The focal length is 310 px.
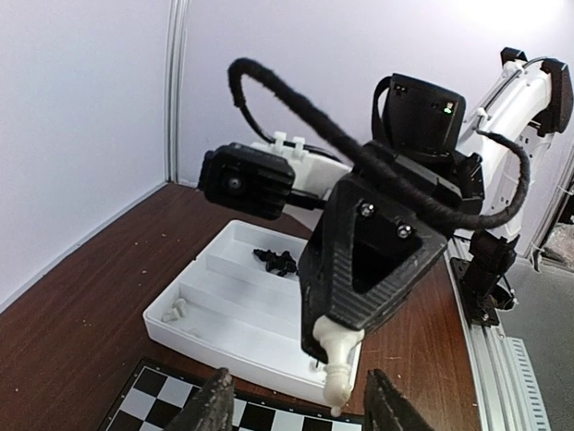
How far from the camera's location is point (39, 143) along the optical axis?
0.397 metres

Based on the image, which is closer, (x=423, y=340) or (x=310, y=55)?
(x=423, y=340)

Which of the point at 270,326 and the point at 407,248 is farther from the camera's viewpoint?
the point at 270,326

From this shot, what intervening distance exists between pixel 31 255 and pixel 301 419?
50.4 cm

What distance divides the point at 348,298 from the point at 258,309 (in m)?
0.348

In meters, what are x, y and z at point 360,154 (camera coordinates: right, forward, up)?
(0.031, 0.130, 0.026)

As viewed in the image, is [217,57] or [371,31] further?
[217,57]

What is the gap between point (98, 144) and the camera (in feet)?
1.774

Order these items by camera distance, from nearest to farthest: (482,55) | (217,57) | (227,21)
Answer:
(482,55) < (227,21) < (217,57)

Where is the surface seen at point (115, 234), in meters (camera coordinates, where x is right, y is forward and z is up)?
(-0.340, 0.551, -0.036)

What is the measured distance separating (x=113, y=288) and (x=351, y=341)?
1.469 ft

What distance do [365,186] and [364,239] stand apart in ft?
0.087

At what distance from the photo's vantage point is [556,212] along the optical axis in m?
0.583

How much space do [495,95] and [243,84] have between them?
0.564 meters

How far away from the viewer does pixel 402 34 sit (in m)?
0.550

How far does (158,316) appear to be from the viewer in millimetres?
380

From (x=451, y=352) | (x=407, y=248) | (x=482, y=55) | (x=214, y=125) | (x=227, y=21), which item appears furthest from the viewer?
(x=214, y=125)

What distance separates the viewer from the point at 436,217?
0.467ft

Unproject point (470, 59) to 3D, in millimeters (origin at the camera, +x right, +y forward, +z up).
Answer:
(389, 528, 336)

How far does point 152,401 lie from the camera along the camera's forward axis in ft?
0.896

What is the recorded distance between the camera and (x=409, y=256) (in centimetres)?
13.2

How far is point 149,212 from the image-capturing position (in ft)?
2.107

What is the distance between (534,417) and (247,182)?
0.491 meters
